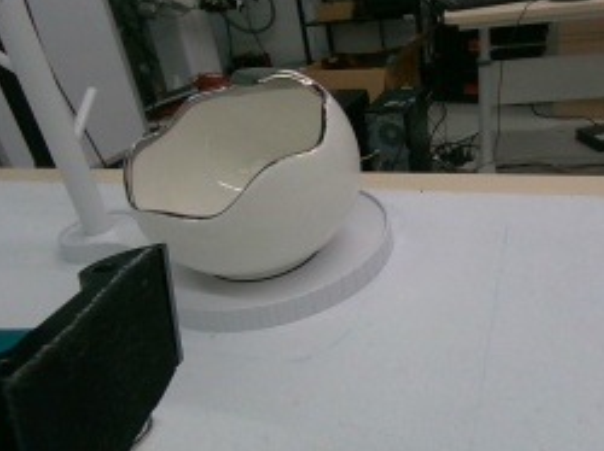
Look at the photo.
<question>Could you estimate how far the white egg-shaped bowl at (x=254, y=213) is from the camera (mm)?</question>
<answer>It's 258 millimetres away.</answer>
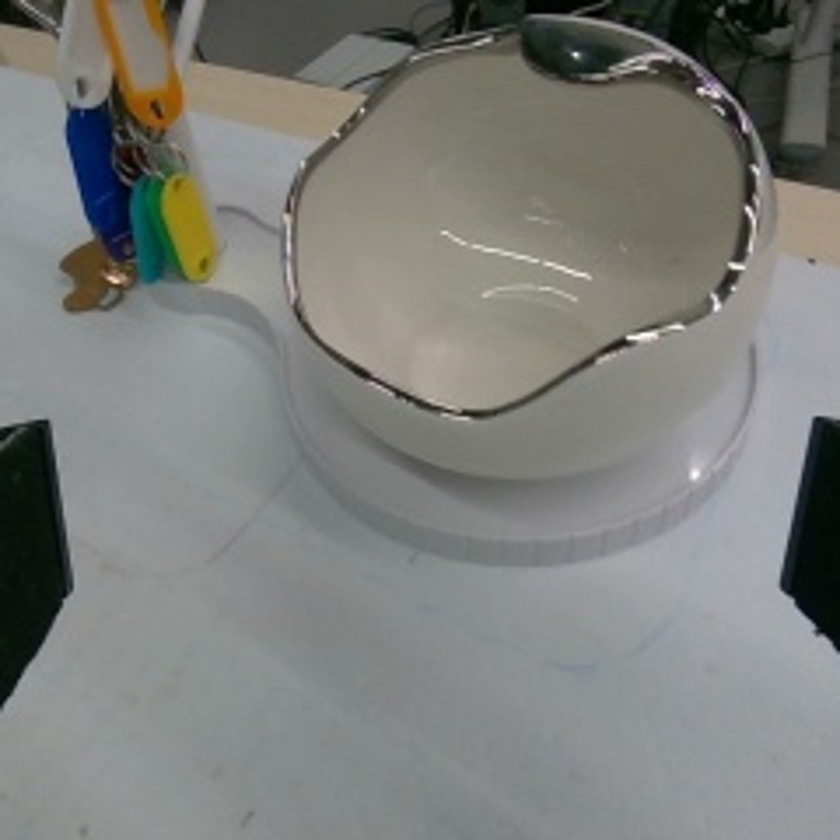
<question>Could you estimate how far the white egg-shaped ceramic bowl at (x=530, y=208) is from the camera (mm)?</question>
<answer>It's 256 millimetres away.</answer>
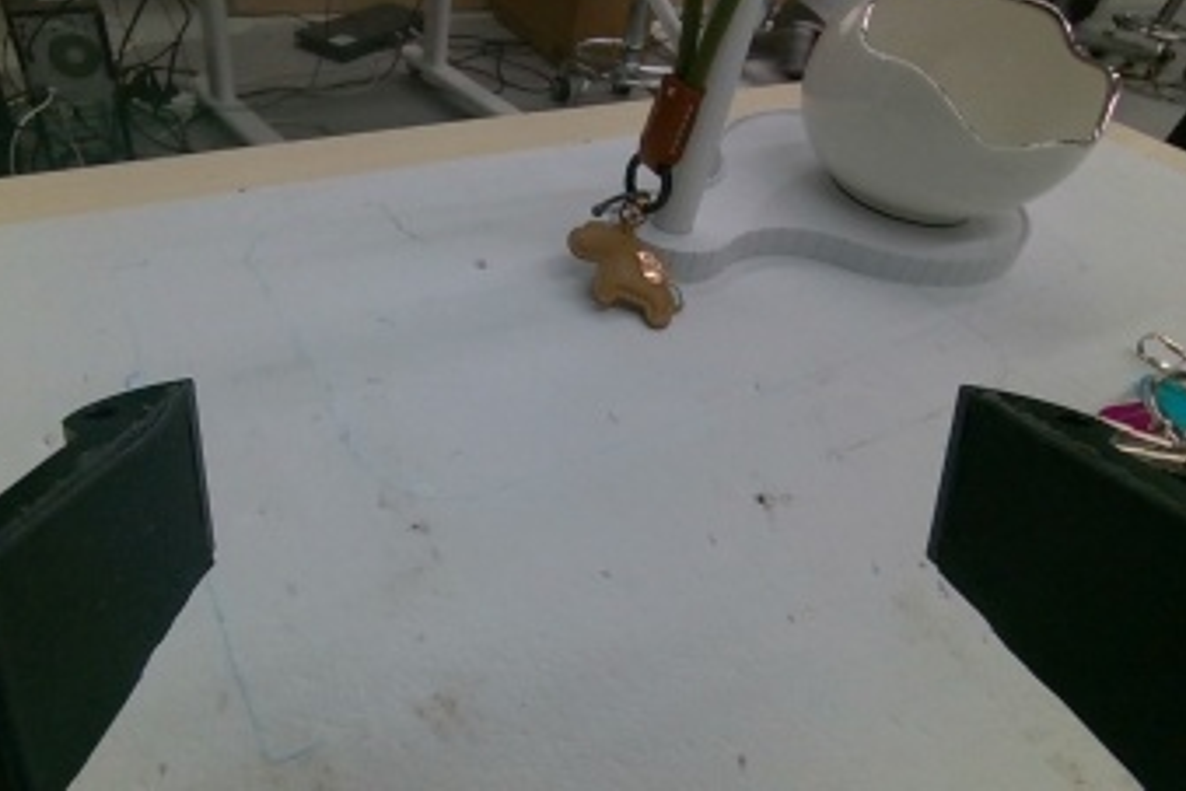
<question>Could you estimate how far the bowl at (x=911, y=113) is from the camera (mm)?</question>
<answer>It's 334 millimetres away.</answer>
